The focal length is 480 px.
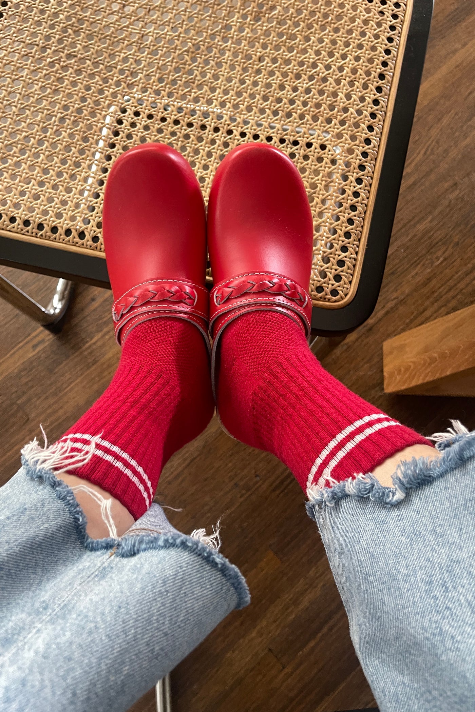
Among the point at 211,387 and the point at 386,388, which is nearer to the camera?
the point at 211,387

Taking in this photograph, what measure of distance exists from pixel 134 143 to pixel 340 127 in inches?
9.5

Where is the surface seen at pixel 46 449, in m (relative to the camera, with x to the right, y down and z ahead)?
(-0.15, 0.07, 0.38)

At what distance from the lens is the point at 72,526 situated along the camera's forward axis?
344 millimetres

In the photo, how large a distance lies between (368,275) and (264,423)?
8.3 inches

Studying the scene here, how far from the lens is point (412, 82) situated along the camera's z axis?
55 centimetres

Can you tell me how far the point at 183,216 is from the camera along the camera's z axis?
64 cm

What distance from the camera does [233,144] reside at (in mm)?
569

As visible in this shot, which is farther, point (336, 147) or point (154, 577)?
point (336, 147)

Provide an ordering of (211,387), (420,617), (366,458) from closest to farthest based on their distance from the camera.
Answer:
1. (420,617)
2. (366,458)
3. (211,387)

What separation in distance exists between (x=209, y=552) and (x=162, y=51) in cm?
55

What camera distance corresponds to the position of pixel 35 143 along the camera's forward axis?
54cm

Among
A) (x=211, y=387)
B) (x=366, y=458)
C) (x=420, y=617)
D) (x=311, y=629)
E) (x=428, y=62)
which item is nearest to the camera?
(x=420, y=617)

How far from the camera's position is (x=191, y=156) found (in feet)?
1.89

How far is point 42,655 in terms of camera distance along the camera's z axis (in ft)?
0.93

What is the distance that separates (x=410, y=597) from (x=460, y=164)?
0.91m

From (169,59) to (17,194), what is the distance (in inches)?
9.3

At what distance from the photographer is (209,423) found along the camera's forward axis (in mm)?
857

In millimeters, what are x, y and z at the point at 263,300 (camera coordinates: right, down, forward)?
(33, -72, 620)

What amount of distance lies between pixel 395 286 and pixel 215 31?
1.80ft

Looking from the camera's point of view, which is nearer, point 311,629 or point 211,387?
point 211,387

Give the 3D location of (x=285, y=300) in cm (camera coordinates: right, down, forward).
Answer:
(6, -7, 60)

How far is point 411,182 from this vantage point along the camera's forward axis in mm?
955
